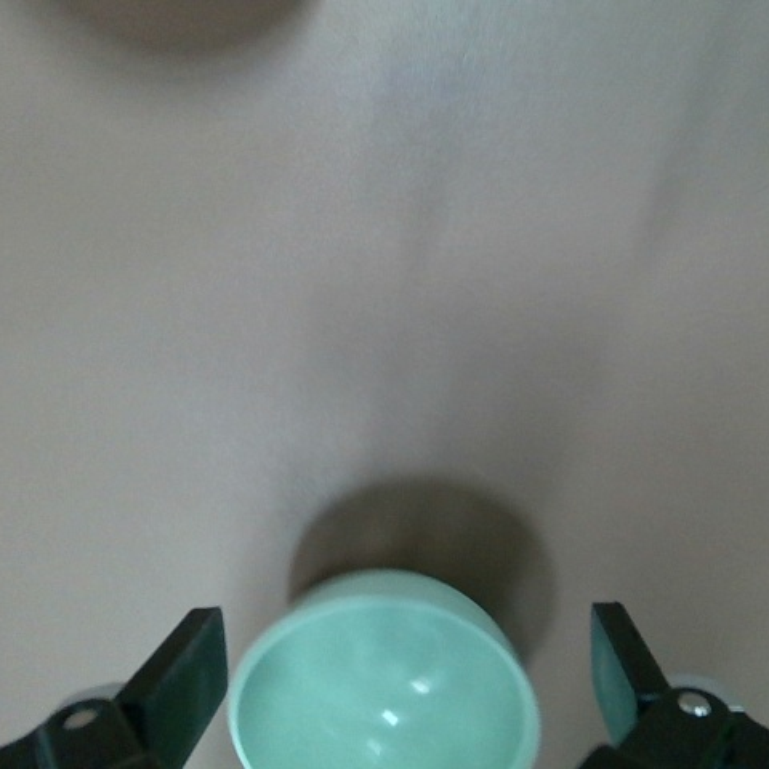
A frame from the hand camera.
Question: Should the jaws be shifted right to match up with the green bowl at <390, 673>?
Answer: No

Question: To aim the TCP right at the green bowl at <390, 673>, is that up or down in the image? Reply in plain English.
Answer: In the picture, down.

